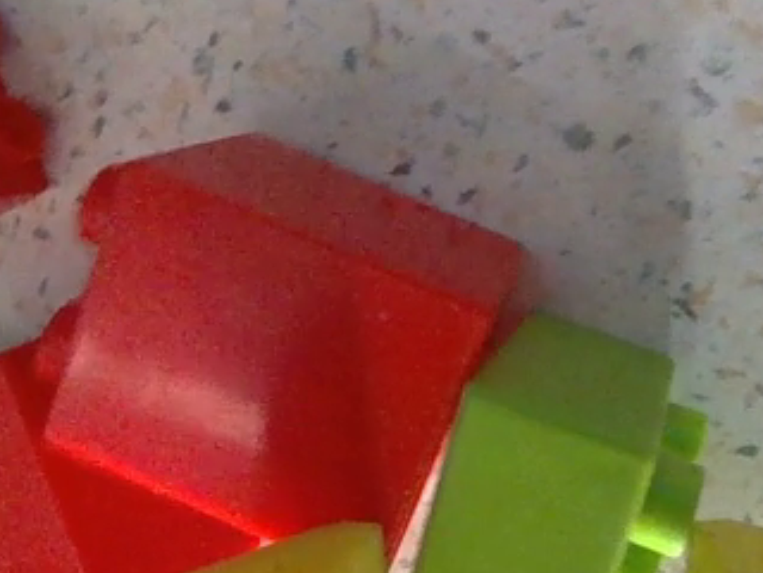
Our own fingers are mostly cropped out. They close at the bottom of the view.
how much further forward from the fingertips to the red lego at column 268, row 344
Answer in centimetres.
0.9 centimeters
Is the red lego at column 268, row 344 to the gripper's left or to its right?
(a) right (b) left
(b)
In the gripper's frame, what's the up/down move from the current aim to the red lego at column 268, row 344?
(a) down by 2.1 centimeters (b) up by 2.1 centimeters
(b)
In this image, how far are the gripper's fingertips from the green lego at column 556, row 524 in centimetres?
0.8 centimeters
